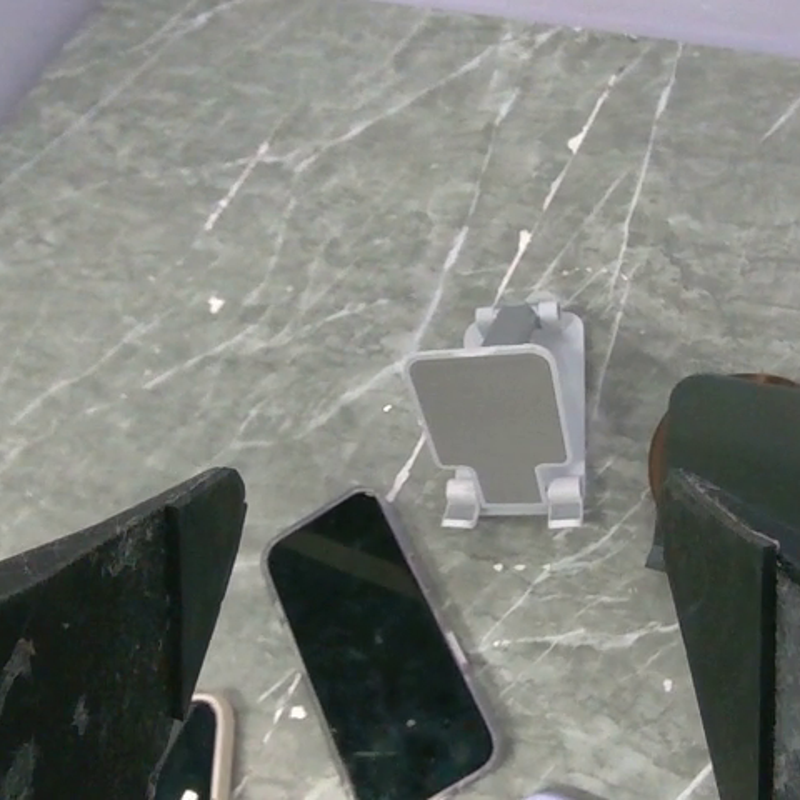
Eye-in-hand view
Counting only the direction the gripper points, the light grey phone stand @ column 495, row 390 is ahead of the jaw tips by 116 millimetres.
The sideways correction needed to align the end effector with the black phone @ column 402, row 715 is 28 millimetres left.
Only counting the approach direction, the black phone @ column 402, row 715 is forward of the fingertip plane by 20 millimetres.
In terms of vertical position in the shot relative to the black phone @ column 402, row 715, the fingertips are further up.
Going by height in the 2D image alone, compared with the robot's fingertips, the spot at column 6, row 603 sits lower.
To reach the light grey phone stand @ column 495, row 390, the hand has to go right.
